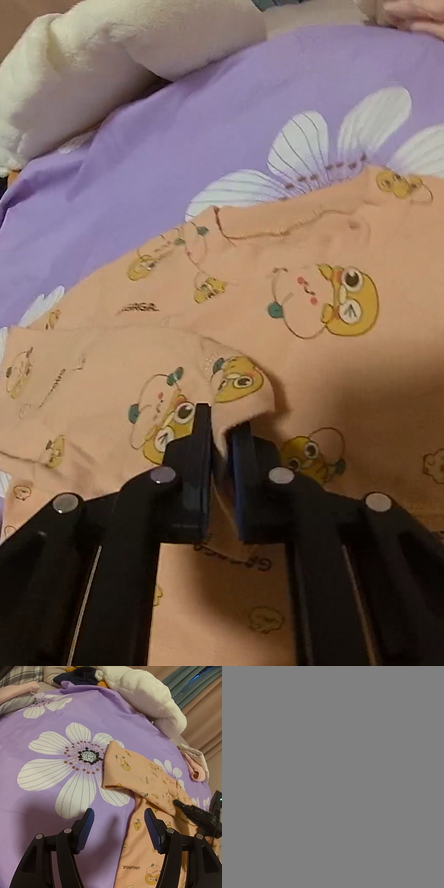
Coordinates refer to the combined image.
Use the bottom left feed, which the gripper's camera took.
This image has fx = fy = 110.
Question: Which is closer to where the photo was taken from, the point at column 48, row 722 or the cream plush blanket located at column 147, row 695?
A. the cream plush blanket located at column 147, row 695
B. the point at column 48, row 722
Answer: B. the point at column 48, row 722

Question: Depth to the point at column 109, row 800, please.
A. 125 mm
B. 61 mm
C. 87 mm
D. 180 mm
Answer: D. 180 mm

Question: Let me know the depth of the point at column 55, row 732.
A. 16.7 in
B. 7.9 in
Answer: B. 7.9 in

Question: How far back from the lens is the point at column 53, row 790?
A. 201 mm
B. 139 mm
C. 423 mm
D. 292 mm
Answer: B. 139 mm

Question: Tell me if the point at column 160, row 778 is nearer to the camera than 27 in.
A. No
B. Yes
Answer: B. Yes

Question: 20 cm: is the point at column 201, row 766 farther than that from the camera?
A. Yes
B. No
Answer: A. Yes

